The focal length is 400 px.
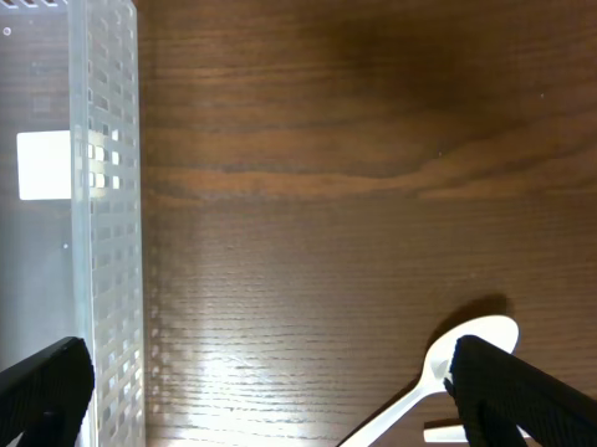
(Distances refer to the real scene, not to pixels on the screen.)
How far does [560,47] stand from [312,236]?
190mm

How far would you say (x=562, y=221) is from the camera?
263 mm

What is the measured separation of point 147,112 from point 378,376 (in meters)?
0.231

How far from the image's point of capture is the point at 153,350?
268 mm

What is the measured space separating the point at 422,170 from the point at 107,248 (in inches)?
7.59

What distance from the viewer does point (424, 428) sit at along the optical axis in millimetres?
269

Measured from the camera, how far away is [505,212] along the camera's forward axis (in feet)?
0.862

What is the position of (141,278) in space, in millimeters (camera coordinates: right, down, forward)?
(-106, 37, 262)

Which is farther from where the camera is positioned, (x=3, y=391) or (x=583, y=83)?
(x=583, y=83)

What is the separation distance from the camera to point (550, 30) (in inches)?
10.13

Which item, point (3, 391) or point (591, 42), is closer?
point (3, 391)

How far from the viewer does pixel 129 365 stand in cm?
24.2

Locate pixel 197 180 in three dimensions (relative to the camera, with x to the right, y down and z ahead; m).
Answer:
(-0.067, -0.028, 0.262)

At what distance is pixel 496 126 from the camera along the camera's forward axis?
0.260 m

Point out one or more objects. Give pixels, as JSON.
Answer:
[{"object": "clear basket", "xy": [112, 186]}]

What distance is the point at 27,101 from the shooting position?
0.842 ft

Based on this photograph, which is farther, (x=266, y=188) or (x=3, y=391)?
(x=266, y=188)

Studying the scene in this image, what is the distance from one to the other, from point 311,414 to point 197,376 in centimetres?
8.0
